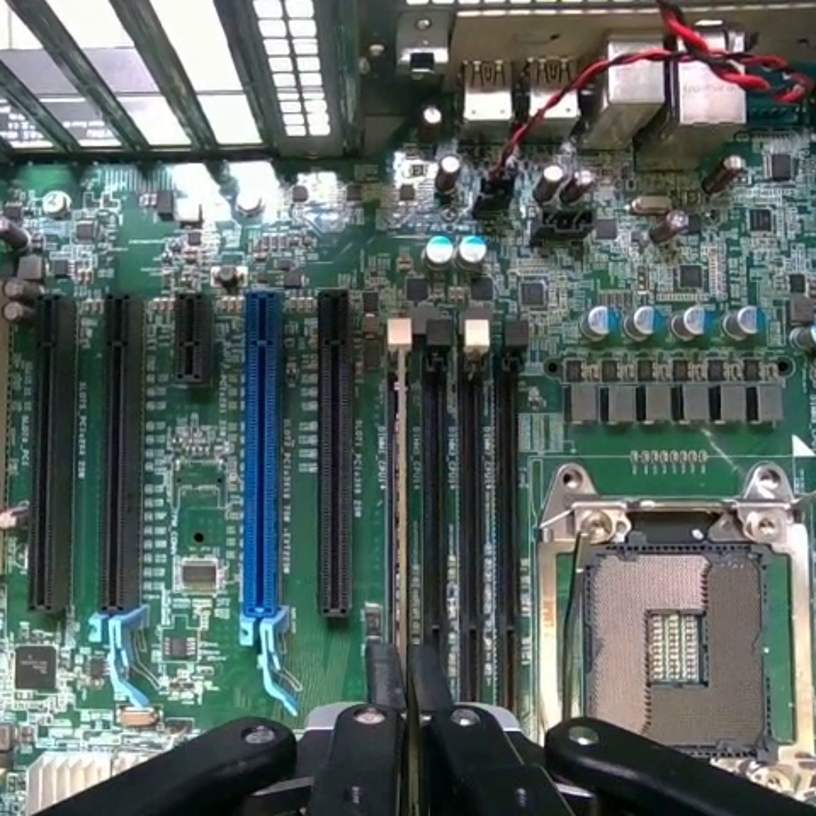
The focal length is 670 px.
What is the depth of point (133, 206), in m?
0.200
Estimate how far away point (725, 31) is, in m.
0.166
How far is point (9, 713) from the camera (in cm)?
19.2
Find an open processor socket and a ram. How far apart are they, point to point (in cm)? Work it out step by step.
Open processor socket: pixel (675, 631), depth ≈ 18.7 cm
Ram: pixel (402, 512), depth ≈ 18.9 cm
Offset in the image plane ≈ 8.4 cm
Depth offset = 18.9 - 18.7 = 0.2 cm
Distance = √(offset in the image plane² + depth offset²) = √(8.4² + 0.2²) = 8.4 cm
